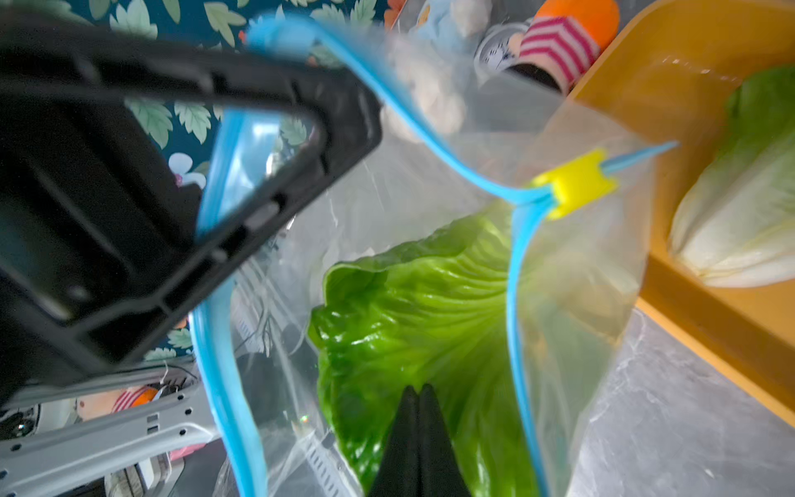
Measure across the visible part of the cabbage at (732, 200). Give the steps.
Actual size ≈ 15.6 cm
Opposite edges: (732, 94), (732, 286)
Size in the image = 286 - 94 = 192 px
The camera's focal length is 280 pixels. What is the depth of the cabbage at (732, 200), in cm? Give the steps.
Distance = focal length × actual size / size in the image = 280 × 15.6 / 192 = 22.8 cm
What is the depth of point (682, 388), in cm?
26.4
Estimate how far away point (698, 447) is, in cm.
25.2
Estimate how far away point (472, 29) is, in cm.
31.1
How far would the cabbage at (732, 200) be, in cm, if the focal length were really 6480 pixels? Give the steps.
Distance = focal length × actual size / size in the image = 6480 × 15.6 / 192 = 526.5 cm
